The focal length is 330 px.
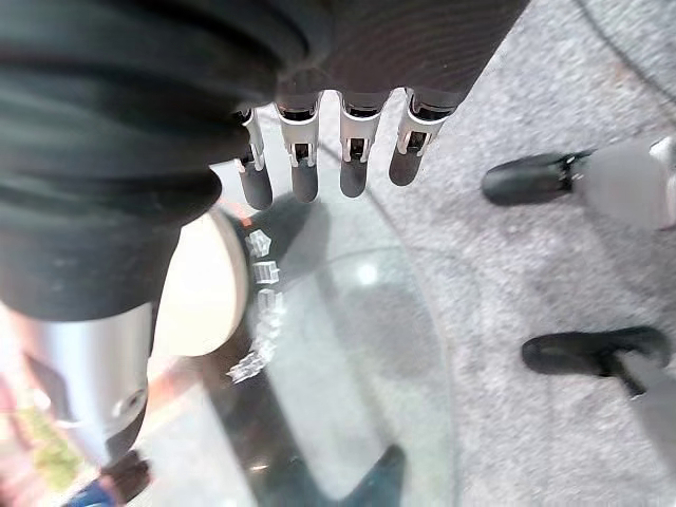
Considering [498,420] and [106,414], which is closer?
[106,414]

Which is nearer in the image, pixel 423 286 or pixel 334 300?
pixel 423 286

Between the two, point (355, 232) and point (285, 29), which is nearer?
point (285, 29)

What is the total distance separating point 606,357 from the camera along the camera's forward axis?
50.0cm

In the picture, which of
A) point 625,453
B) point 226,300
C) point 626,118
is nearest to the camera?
point 226,300

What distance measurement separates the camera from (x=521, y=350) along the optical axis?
596mm

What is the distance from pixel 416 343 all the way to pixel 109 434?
2.214 feet

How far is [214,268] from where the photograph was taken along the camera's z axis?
0.989ft

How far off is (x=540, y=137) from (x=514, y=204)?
0.334ft

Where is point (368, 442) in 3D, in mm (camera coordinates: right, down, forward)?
(113, 406, 805)

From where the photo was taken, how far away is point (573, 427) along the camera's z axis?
1.934ft

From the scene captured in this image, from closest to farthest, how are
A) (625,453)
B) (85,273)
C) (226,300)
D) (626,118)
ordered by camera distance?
(85,273) → (226,300) → (626,118) → (625,453)

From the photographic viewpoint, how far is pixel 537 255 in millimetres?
551

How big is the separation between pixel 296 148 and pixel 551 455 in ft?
2.466

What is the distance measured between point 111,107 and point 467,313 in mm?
665

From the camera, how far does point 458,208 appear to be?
23.03 inches

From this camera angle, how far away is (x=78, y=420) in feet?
0.200

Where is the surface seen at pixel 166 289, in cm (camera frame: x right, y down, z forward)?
(-16.4, 1.9, 35.8)

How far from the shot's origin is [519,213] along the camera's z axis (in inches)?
21.55

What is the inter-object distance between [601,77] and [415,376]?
57.9 cm

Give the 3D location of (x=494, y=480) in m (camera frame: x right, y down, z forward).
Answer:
(0.350, 0.417, 0.677)

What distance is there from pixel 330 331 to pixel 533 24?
64.3 cm

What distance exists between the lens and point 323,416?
84.6 cm
